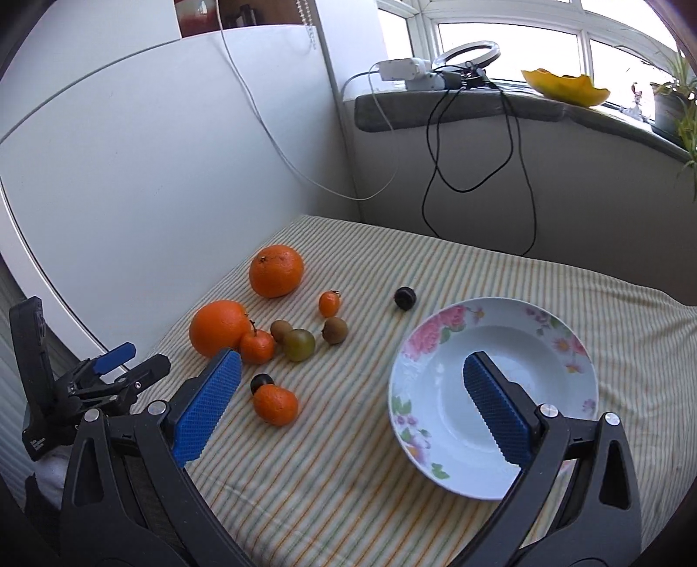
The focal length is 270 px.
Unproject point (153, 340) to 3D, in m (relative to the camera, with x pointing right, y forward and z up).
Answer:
(-0.295, 0.314, -0.096)

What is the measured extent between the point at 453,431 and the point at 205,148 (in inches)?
17.64

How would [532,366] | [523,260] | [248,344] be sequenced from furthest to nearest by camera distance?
[523,260] → [248,344] → [532,366]

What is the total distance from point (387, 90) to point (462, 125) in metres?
0.190

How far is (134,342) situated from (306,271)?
0.284m

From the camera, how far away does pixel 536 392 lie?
172mm

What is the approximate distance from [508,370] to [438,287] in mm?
128

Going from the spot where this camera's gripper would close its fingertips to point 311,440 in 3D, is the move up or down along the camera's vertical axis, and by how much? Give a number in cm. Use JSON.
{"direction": "down", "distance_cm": 10.0}

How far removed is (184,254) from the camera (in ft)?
1.108

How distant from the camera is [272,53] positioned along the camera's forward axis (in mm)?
340

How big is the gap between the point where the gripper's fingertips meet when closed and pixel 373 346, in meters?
0.134

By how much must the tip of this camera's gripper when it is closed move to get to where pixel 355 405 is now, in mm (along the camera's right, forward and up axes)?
(3, 82, -75)

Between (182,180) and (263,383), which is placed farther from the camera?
(182,180)

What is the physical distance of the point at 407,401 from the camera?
182mm

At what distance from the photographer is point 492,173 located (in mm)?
406

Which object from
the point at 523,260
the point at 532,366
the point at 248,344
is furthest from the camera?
the point at 523,260

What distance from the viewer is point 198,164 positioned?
0.319 m

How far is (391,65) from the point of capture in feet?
1.397

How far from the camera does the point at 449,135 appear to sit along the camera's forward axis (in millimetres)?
421

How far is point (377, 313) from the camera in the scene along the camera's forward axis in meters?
0.287

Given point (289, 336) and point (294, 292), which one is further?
point (294, 292)

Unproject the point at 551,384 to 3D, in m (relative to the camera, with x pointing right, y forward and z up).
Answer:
(0.171, 0.166, -0.092)

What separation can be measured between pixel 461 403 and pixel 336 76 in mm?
622

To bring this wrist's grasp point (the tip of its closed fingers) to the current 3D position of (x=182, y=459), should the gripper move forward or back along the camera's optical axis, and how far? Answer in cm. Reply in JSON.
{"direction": "back", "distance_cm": 7.6}

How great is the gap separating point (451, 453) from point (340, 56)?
0.696 m

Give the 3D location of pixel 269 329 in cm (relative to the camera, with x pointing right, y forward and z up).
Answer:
(-9.5, 30.2, -6.2)
